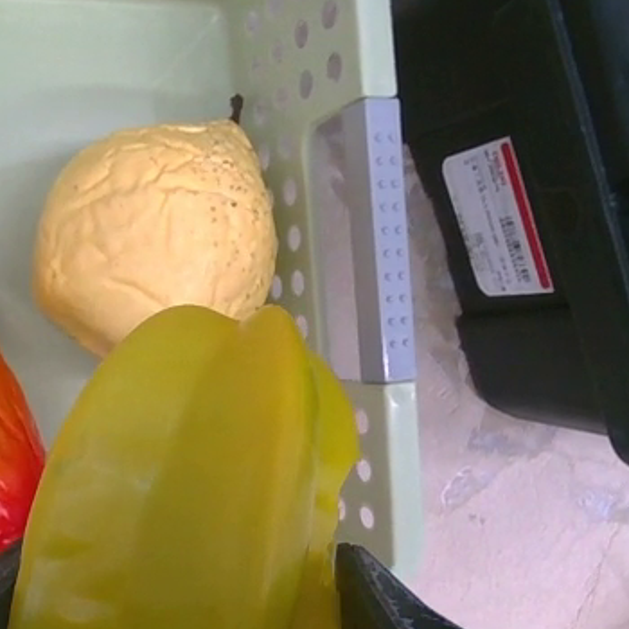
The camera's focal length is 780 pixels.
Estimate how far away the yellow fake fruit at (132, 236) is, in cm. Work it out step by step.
Physical span: about 6.8 cm
Endpoints: (35, 263), (268, 200)
Span in pixels = sqrt((268 - 35)^2 + (263 - 200)^2) = 241 px
Depth = focal length * physical span / span in pixels = 780 * 6.8 / 241 = 22.0 cm
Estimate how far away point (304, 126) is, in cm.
24.0
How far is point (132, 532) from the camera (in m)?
0.111
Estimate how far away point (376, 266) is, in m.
0.217
